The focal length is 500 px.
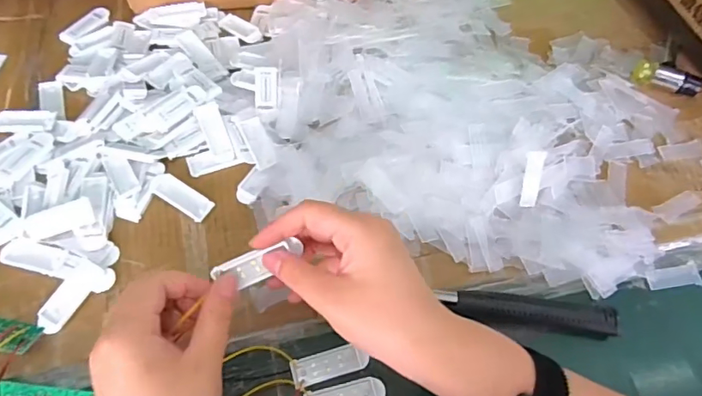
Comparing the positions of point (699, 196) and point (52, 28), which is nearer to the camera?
point (699, 196)

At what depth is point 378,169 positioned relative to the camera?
0.408 meters

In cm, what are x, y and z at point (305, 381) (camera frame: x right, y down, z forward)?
(-3.4, 13.6, 37.1)

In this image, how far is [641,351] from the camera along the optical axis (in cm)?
40.0

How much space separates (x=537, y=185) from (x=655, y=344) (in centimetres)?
15.9

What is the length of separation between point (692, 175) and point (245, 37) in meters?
0.474

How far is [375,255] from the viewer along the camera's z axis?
0.286m

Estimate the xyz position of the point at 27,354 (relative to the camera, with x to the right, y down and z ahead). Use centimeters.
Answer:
(-23.7, 11.4, 36.9)

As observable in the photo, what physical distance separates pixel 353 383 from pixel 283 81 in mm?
277

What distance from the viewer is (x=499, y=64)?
1.692ft

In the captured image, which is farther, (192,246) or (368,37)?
(368,37)

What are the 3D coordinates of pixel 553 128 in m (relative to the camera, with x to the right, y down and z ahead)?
(0.185, -0.063, 0.455)

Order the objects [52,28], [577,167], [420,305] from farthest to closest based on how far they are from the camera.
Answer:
[52,28]
[577,167]
[420,305]

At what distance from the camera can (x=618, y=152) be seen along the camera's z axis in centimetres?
48.5

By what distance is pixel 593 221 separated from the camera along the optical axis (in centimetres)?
43.2

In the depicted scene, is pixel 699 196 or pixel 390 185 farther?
pixel 699 196

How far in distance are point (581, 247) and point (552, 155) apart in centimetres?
8.6

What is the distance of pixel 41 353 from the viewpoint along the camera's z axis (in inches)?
14.69

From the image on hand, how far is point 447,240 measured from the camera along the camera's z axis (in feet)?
1.347

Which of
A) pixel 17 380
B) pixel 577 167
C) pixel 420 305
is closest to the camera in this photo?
pixel 420 305

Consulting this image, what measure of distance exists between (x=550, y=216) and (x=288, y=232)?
0.814 ft

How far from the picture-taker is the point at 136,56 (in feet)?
1.693

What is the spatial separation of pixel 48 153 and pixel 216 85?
15.9 cm
